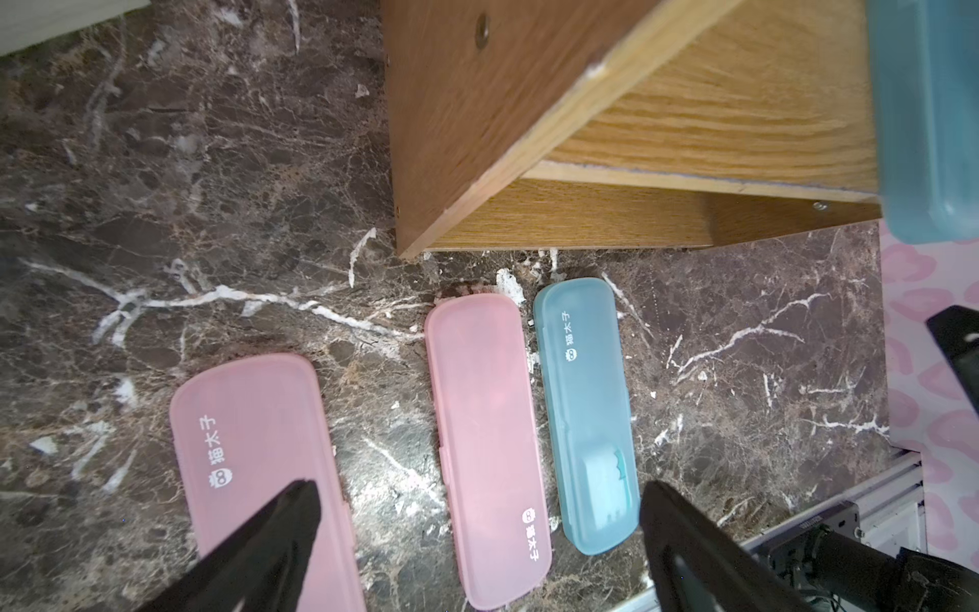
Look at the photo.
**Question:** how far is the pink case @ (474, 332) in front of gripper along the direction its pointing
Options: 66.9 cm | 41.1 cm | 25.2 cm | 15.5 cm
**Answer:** 15.5 cm

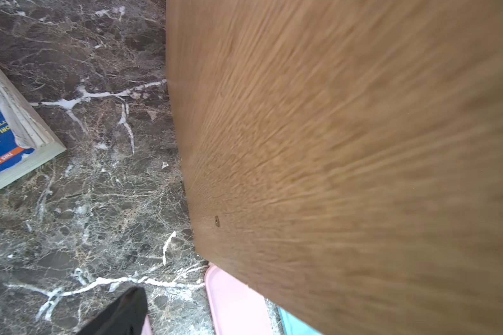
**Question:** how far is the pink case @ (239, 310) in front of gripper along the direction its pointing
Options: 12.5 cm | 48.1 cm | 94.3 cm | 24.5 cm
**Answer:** 12.5 cm

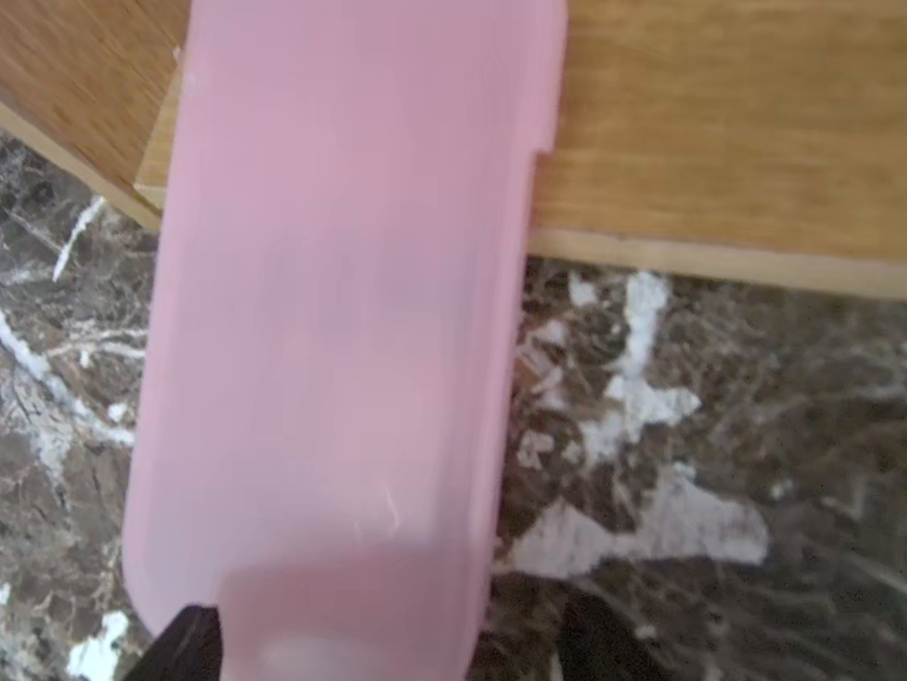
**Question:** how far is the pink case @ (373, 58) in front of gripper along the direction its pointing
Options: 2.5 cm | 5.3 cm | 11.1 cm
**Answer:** 5.3 cm

